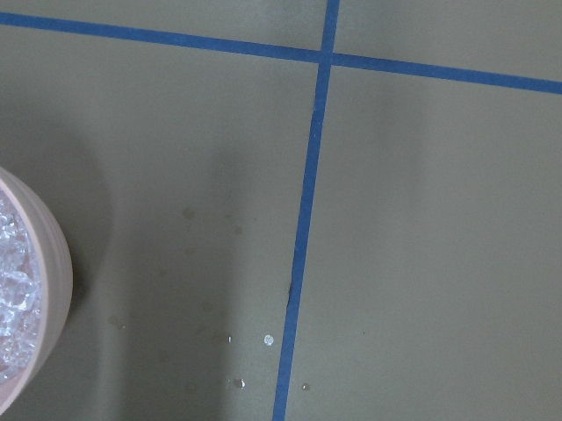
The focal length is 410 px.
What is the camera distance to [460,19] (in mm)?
335

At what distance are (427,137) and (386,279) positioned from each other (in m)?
0.12

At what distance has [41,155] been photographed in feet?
1.10

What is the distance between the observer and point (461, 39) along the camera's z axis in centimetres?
33.5

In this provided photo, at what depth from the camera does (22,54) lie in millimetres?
334

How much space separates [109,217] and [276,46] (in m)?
0.20

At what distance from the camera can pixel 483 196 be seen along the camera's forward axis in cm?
33.6

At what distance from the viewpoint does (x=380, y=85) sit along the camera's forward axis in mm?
335

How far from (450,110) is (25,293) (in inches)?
14.04

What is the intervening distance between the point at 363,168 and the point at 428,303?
124 millimetres

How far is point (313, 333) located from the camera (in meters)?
0.34

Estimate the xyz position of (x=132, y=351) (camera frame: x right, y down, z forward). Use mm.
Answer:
(-124, 117, 335)

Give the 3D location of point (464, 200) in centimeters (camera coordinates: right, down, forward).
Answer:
(15.1, -0.7, 33.6)

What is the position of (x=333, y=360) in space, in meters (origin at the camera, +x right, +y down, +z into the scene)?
(0.042, 0.126, 0.336)

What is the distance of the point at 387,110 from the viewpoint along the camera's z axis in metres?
0.34

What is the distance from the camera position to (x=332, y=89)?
0.34 metres

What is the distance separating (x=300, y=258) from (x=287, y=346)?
7.4 cm

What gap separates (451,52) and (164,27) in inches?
9.37
